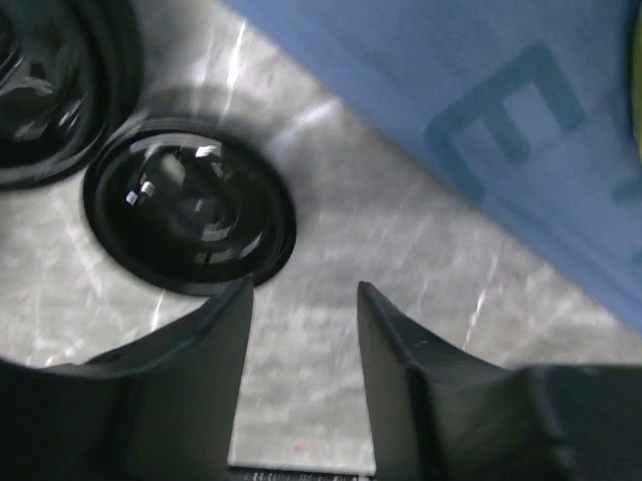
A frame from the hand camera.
The spot at pixel x=20, y=253 or the spot at pixel x=121, y=98, which one's closer? Use a full sentence. Answer: In the depth comparison of the spot at pixel x=121, y=98 and the spot at pixel x=20, y=253, the closer one is the spot at pixel x=121, y=98.
Give me the range from the camera to the spot at pixel x=150, y=456. Give it in cm. Use a full sentence. Answer: The spot at pixel x=150, y=456 sits 6.8 cm from the camera.
What depth does the camera see the spot at pixel x=615, y=237 at in cm? Use a full sentence. Answer: The scene depth at the spot at pixel x=615, y=237 is 18.7 cm.
Which has the larger distance to the camera, the spot at pixel x=289, y=364 or the spot at pixel x=63, y=112? Use a full sentence. Answer: Of the spot at pixel x=289, y=364 and the spot at pixel x=63, y=112, the camera is farther from the spot at pixel x=289, y=364.
Estimate the distance that separates the spot at pixel x=20, y=253 and the spot at pixel x=63, y=112. Give it in cm. Use a full sentence. Answer: Taking depth into account, the spot at pixel x=20, y=253 and the spot at pixel x=63, y=112 are 13.4 cm apart.
In this picture, how far from the camera is the spot at pixel x=199, y=53 in cm? Use a full sentence. Answer: In this image, the depth of the spot at pixel x=199, y=53 is roughly 15.4 cm.
Estimate how far the spot at pixel x=150, y=456 lies from the spot at pixel x=289, y=364 in the physical scene. Give it in cm. Use a full sentence. Answer: The vector from the spot at pixel x=289, y=364 to the spot at pixel x=150, y=456 has a length of 18.4 cm.
